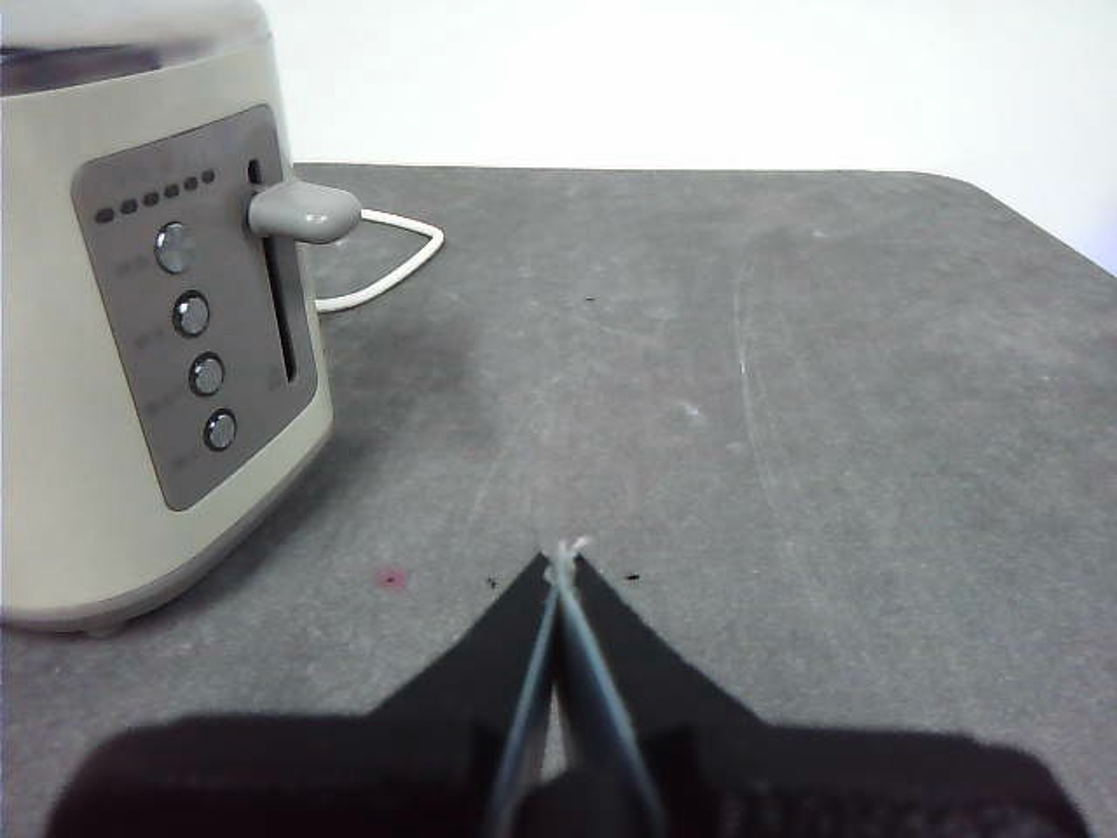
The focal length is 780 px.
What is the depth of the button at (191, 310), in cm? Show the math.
Actual size ≈ 1.3 cm
Edge pixels: (191, 292), (191, 336)
Size in pixels = 336 - 292 = 44 px
Distance = focal length · actual size / size in pixels = 780 · 1.3 / 44 = 23.0 cm
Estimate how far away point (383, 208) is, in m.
0.629
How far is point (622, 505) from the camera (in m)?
0.332
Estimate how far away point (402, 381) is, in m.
0.410
